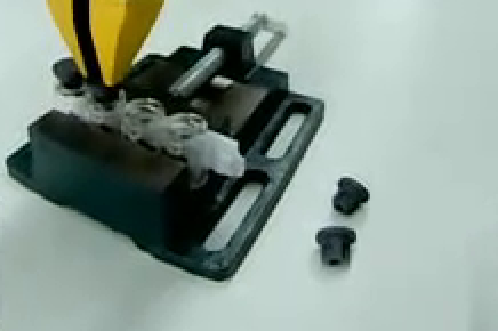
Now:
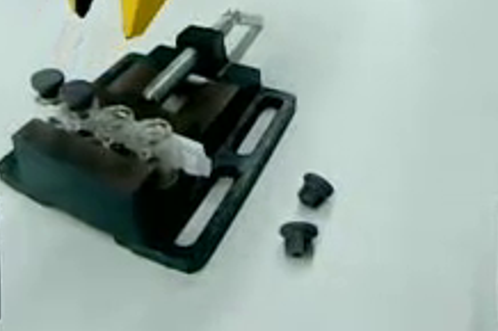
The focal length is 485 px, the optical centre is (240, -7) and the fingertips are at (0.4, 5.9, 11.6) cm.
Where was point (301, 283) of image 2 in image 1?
[335, 290]
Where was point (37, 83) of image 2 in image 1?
[59, 71]
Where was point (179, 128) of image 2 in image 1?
[213, 124]
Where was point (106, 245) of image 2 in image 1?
[124, 247]
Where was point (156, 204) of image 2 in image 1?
[183, 206]
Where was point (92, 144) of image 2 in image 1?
[116, 139]
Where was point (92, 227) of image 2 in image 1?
[110, 228]
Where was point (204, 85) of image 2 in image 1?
[229, 88]
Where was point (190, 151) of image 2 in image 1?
[224, 149]
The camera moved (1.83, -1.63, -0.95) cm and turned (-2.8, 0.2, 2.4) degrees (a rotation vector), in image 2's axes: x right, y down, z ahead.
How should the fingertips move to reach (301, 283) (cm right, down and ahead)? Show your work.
In image 1: (335, 290)
Lens distortion: too large to triangulate
Depth by eye ≈ 19.7 cm
Right of the camera ≈ 2.9 cm
Down from the camera ≈ 13.6 cm
Offset = (right, down, depth) - fingertips = (2.9, 13.6, 19.7) - (0.4, 5.9, 11.6) = (2.5, 7.7, 8.1) cm
Is that point where the fingertips would close? no
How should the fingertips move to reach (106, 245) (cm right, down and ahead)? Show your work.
In image 1: (124, 247)
Lens distortion: too large to triangulate
Depth by eye ≈ 21.5 cm
Right of the camera ≈ -6.8 cm
Down from the camera ≈ 12.8 cm
Offset = (right, down, depth) - fingertips = (-6.8, 12.8, 21.5) - (0.4, 5.9, 11.6) = (-7.2, 6.9, 9.9) cm
Is that point where the fingertips would close? no
